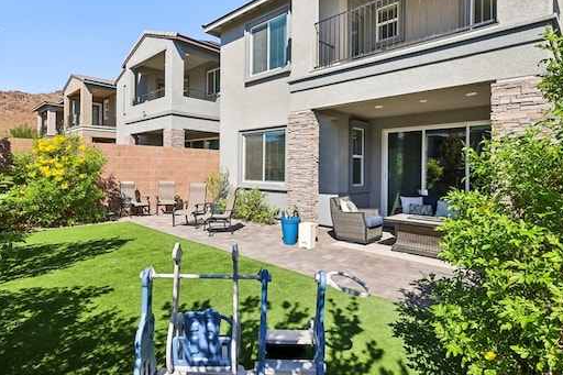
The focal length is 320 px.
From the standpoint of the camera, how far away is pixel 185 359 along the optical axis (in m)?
3.04

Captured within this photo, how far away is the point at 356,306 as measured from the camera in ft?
16.3

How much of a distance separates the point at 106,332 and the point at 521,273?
432 centimetres

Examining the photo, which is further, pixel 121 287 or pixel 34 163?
pixel 34 163

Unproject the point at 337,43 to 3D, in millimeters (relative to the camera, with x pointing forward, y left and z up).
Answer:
(10763, -1875, 4940)

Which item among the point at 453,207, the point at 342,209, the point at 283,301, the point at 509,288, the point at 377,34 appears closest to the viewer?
the point at 509,288

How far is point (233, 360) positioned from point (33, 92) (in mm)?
60090

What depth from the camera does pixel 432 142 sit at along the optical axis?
417 inches

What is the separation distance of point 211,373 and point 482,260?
2492 millimetres

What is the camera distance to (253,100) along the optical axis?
12.7 meters

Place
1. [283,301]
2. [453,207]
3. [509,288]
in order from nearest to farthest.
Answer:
[509,288] → [453,207] → [283,301]

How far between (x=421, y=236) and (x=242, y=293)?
14.9ft

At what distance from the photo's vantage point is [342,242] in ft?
29.3

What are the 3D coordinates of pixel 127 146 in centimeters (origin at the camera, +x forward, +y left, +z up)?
(1294, 653, 173)

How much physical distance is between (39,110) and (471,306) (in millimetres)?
38382

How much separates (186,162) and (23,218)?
6.53 metres

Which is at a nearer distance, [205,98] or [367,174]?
[367,174]

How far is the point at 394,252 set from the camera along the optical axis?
7989 mm

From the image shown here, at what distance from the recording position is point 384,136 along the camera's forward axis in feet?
38.5

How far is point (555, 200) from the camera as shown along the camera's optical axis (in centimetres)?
244

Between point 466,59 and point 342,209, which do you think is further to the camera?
point 342,209

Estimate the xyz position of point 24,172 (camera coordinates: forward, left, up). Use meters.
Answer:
(10.06, 8.58, 0.52)

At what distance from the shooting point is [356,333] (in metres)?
4.17
